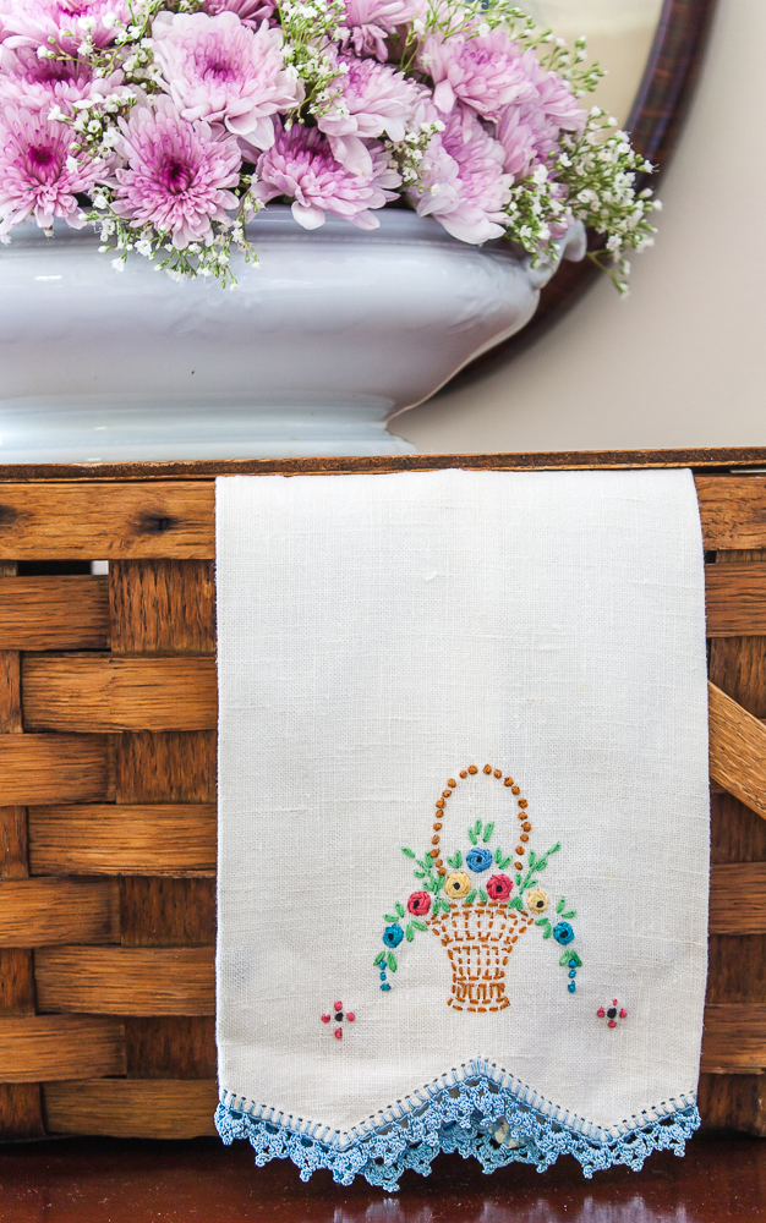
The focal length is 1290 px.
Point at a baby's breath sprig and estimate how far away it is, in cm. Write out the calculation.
Location: (607, 192)
Opposite edges: (592, 109), (627, 290)
Size in the image = √((627 − 592)² + (290 − 109)²) = 184 px
Actual size ≈ 8.5 cm
Distance from the camera = focal length × actual size ÷ size in the image = 1290 × 8.5 ÷ 184 = 59.6 cm
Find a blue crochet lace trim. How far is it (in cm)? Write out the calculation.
Location: (458, 1126)
Opposite edges: (223, 1138), (696, 1126)
Size in the image = √((696 − 223)² + (1138 − 1126)²) = 473 px
Actual size ≈ 15.8 cm
Distance from the camera = focal length × actual size ÷ size in the image = 1290 × 15.8 ÷ 473 = 43.1 cm
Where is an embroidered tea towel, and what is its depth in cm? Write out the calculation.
Location: (461, 817)
Opposite edges: (452, 1150), (466, 475)
Size in the image = √((466 − 452)² + (1150 − 475)²) = 675 px
Actual size ≈ 22.6 cm
Distance from the camera = focal length × actual size ÷ size in the image = 1290 × 22.6 ÷ 675 = 43.2 cm
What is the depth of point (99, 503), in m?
0.438
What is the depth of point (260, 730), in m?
0.429
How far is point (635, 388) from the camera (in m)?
0.757
